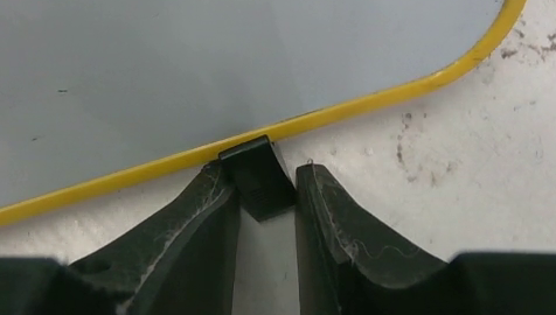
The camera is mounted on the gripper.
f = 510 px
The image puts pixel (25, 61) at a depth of 15.3 centimetres.
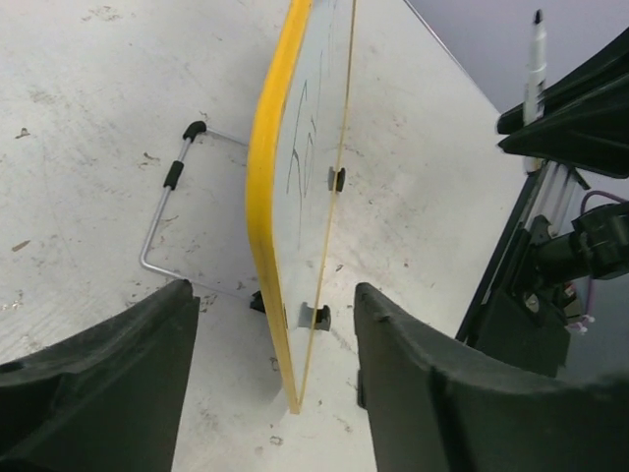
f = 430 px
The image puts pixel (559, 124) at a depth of 27.2 centimetres.
